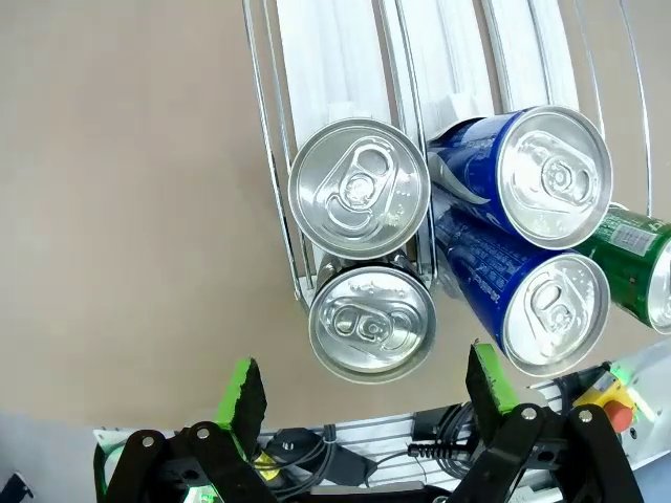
> Does the point at 399,392 sit beyond the 70 cm mark from the camera?
no
> How much farther off is the point at 634,432 than the point at 603,255? Reply in plain English.
The point at 634,432 is 27.1 cm farther back.
> Depth to the point at 336,465, please. Reply in plain English.
48.8 cm or so.
> Guess how far the point at 237,454 is from the lens. Reply in plain English.
9.0 cm or so.
> Quick one: the point at 493,370 nearer the lens than the point at 367,440?
yes
